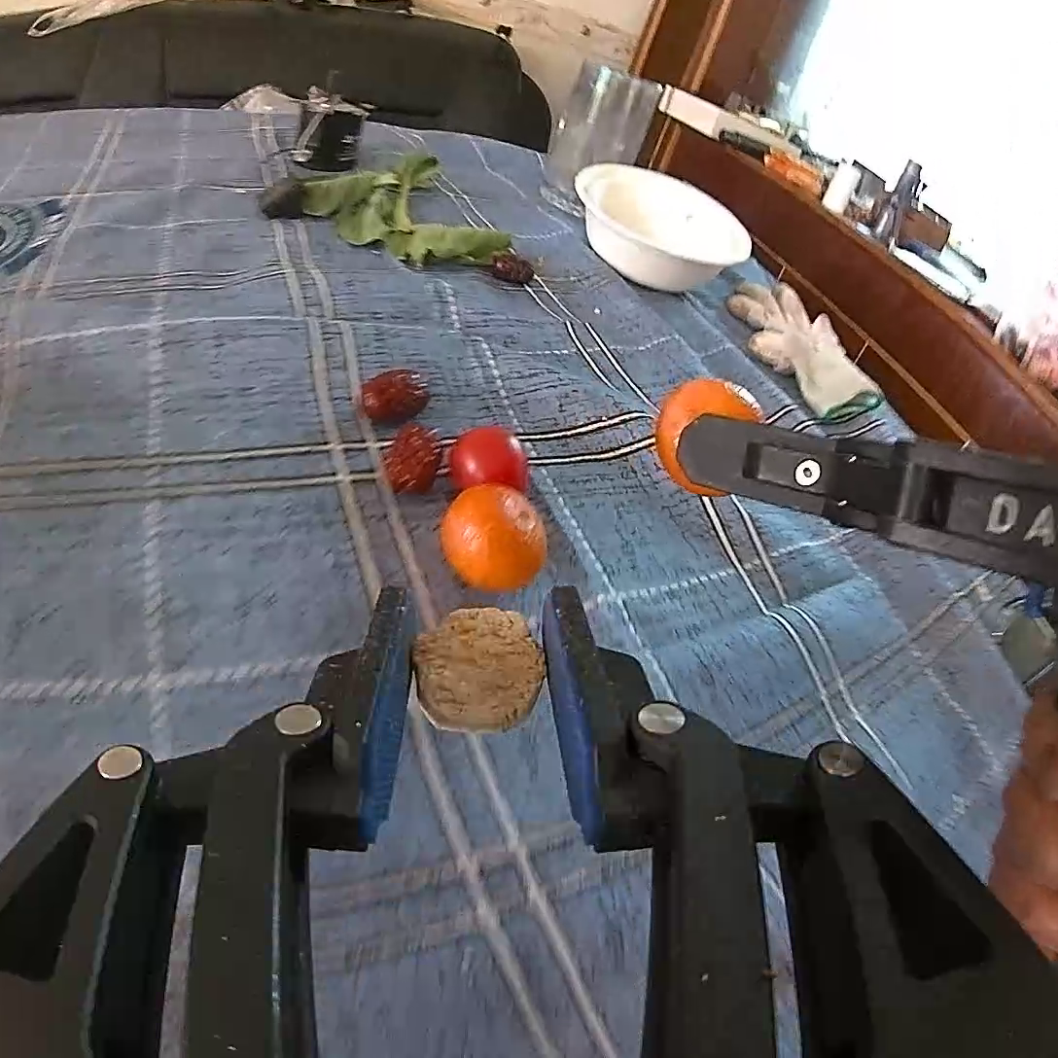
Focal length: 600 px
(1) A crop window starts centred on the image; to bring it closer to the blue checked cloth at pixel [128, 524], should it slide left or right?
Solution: left
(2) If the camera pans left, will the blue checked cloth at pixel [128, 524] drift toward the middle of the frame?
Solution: yes
